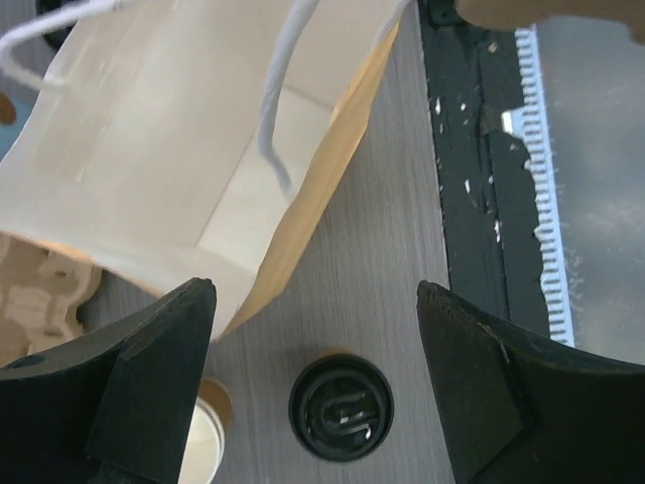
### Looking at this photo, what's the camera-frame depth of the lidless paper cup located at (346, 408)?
Maybe 0.321 metres.

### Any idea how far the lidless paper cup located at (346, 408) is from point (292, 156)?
Around 0.262 metres.

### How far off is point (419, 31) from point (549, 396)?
Around 0.468 metres, point to point.

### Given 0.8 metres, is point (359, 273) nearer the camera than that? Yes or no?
yes

